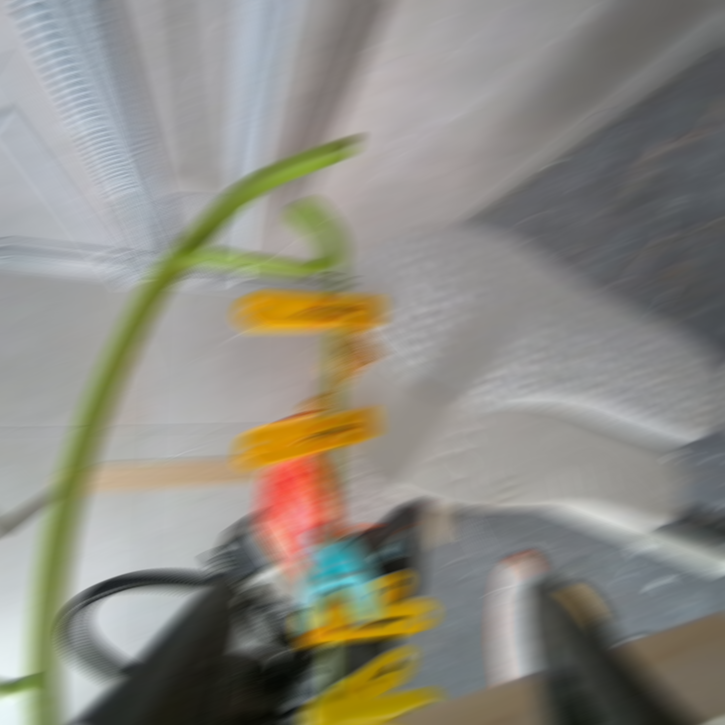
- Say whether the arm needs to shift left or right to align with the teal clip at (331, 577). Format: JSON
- {"value": "left"}
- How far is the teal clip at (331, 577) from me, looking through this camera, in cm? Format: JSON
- {"value_cm": 16.7}
